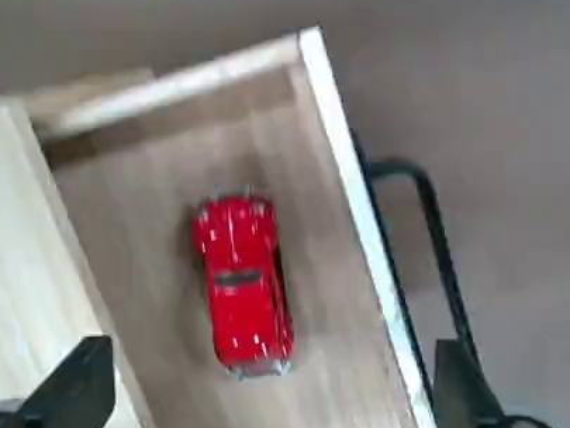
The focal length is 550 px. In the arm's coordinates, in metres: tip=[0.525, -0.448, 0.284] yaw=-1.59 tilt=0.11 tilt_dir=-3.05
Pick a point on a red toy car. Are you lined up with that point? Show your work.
Red toy car: pixel (237, 240)
Going straight down, the gripper lands at: (293, 193)
Offset right in the image ≈ -0.030 m
Offset up in the image ≈ -0.018 m
Image right, in the arm's axes = (cos(yaw), sin(yaw)) = (cos(-1.59), sin(-1.59)) = (-0.019, -1.000)
Image up, in the arm's axes = (-sin(yaw), cos(yaw)) = (1.000, -0.019)
Move = offset right * image right + offset up * image up = -0.030 * (-0.019, -1.000) + (-0.018) * (1.000, -0.019) = (-0.017, 0.030) m
Target = tip + move = (0.525, -0.448) + (-0.017, 0.030) = (0.508, -0.418) m
Length of the move = sqrt((-0.017)^2 + 0.030^2) = 0.034 m
Lined up (within 0.02 m)? 0.034 >= 0.02, so no
